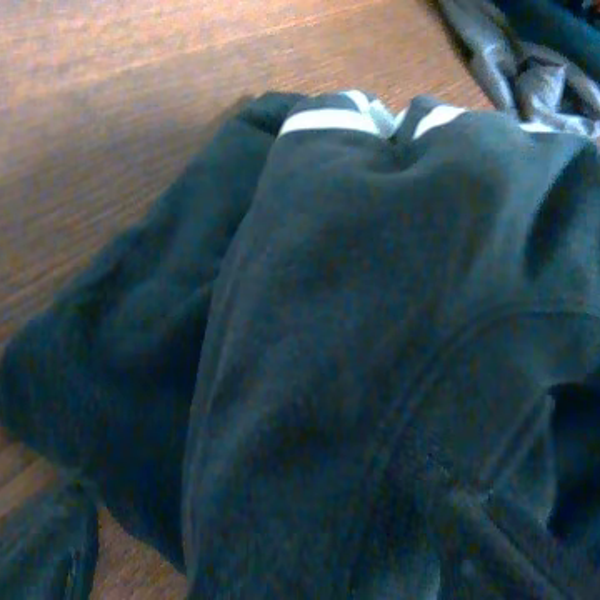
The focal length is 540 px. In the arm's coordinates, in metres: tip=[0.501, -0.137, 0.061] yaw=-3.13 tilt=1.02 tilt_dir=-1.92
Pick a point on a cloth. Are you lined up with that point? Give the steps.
Cloth: at (394, 305)
Going straight down, the gripper lands at: (159, 515)
Error right in the image ≈ 0.029 m
Error up in the image ≈ 0.041 m
Image right, in the arm's axes = (cos(yaw), sin(yaw)) = (cos(-3.13), sin(-3.13)) = (-1.000, -0.012)
Image up, in the arm's axes = (-sin(yaw), cos(yaw)) = (0.012, -1.000)
Move = error right * image right + error up * image up = 0.029 * (-1.000, -0.012) + 0.041 * (0.012, -1.000) = (-0.029, -0.041) m
Target = tip + move = (0.501, -0.137) + (-0.029, -0.041) = (0.472, -0.178) m
Distance to move = sqrt((-0.029)^2 + (-0.041)^2) = 0.050 m
Lined up (within 0.02 m)? 0.050 >= 0.02, so no
